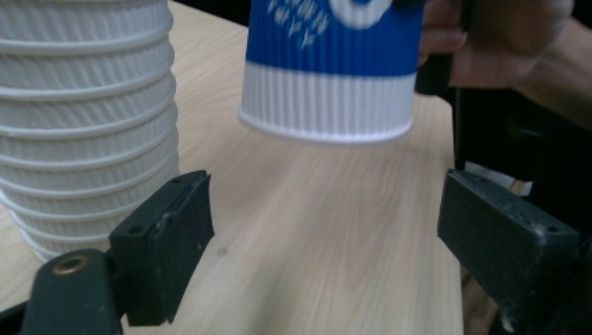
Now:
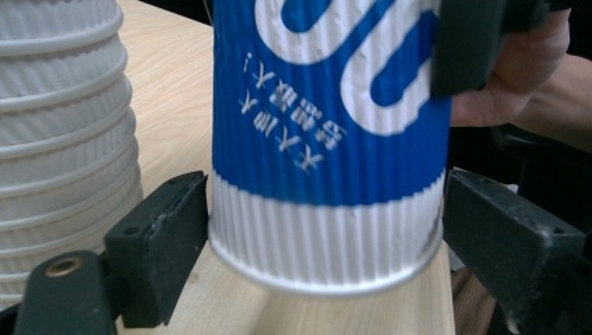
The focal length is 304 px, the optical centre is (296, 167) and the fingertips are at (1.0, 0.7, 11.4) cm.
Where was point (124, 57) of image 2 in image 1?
[172, 56]
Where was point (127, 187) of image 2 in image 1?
[169, 168]
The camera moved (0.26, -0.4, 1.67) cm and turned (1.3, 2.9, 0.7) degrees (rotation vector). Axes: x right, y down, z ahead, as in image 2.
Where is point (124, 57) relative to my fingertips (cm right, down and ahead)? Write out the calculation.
In image 1: (172, 56)
Lens distortion: small
Corrected for the turn = (172, 56) rotated by (-1.3, -2.9, -0.7) degrees = (153, 63)
Parallax in x = 153 - 124 = 29 px
Pixels from centre = 153 - 296 = -143 px
Depth = (focal length * move right - pixels from centre * move ahead) / parallax = (304 * 0.26 - (-143) * 1.67) / 29 = (79.04 - (-238.81)) / 29 = 317.85 / 29 = 11.0 cm
Right of the camera = (x - centre x) * depth / focal length = (124 - 296) * 11.0 / 304 = -6.2 cm
Down from the camera = (y - centre y) * depth / focal length = (57 - 167) * 11.0 / 304 = -4.0 cm
From the fingertips = (right, down, depth) - fingertips = (-6.2, -4.0, 11.0) - (1.0, 0.7, 11.4) = (-7.2, -4.7, -0.4) cm
Between the fingers? no
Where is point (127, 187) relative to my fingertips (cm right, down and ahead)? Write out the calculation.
In image 1: (169, 168)
Lens distortion: small
Corrected for the turn = (169, 168) rotated by (-1.3, -2.9, -0.7) degrees = (151, 177)
Parallax in x = 151 - 127 = 24 px
Pixels from centre = 151 - 296 = -145 px
Depth = (focal length * move right - pixels from centre * move ahead) / parallax = (304 * 0.26 - (-145) * 1.67) / 24 = (79.04 - (-242.15)) / 24 = 321.19 / 24 = 13.4 cm
Right of the camera = (x - centre x) * depth / focal length = (127 - 296) * 13.4 / 304 = -7.4 cm
Down from the camera = (y - centre y) * depth / focal length = (187 - 167) * 13.4 / 304 = 0.9 cm
From the fingertips = (right, down, depth) - fingertips = (-7.4, 0.9, 13.4) - (1.0, 0.7, 11.4) = (-8.4, 0.2, 2.0) cm
Between the fingers? no
